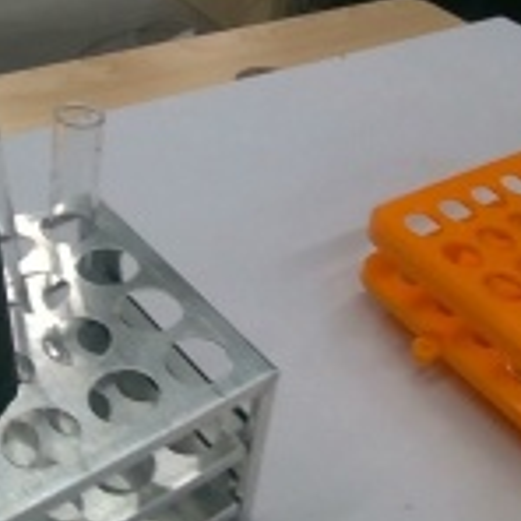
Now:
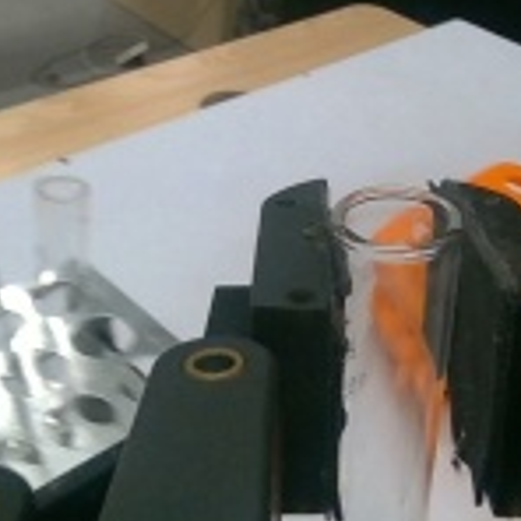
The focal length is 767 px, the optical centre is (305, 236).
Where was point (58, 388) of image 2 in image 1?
[58, 309]
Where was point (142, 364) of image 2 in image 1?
[140, 297]
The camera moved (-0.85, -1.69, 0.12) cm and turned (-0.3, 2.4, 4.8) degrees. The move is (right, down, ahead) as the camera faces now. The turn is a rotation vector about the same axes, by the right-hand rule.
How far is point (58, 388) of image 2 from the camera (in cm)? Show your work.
Same point in image 1: (58, 309)
Lens distortion: small
Without the rotation = (58, 309) rotated by (0.3, -2.4, -4.8) degrees = (29, 328)
Parallax in y = 328 - 388 = -60 px
Pixels from centre = 328 - 236 = 92 px
Depth = (focal length × move down - pixels from centre × move ahead) / parallax = (767 × (-1.69) - 92 × 0.12) / (-60) = (-1296.23 - 11.04) / (-60) = -1307.27 / (-60) = 21.8 cm
